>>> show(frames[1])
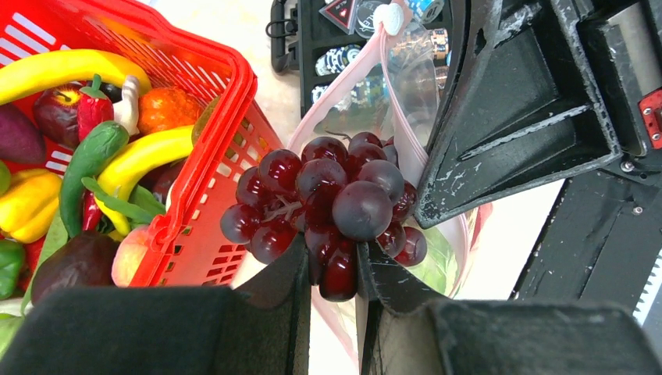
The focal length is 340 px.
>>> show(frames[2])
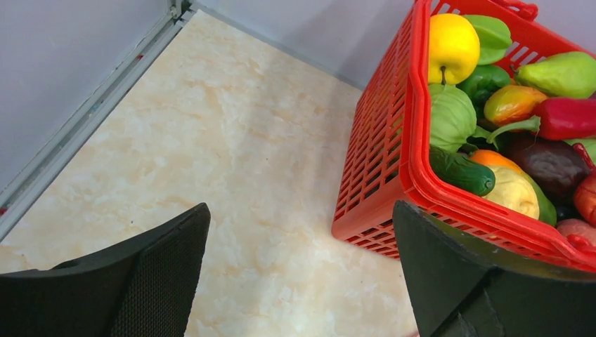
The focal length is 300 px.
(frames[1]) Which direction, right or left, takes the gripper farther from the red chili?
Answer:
right
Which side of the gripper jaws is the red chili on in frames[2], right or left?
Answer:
right
